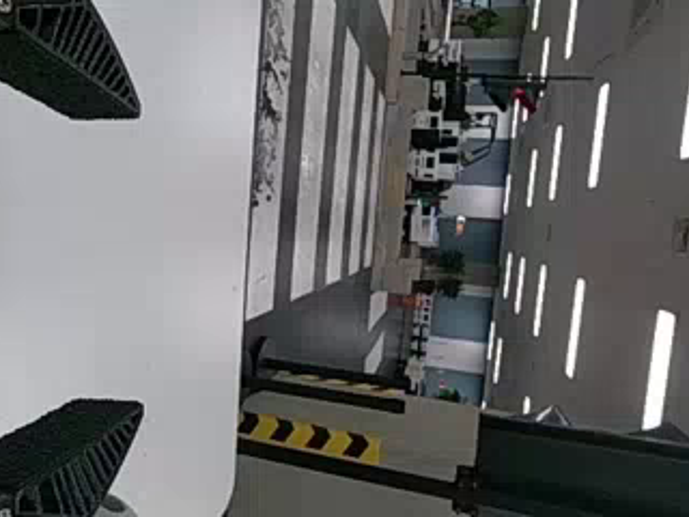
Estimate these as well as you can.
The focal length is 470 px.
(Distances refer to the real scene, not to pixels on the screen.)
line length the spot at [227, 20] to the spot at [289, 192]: 2.5 m.
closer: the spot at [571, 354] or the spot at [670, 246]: The spot at [670, 246].
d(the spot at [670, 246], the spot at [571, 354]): 2.6 m.
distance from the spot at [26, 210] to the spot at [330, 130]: 3.6 m.
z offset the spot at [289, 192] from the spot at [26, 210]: 2.7 m.
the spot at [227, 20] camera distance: 0.5 m.
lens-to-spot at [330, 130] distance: 3.8 m.
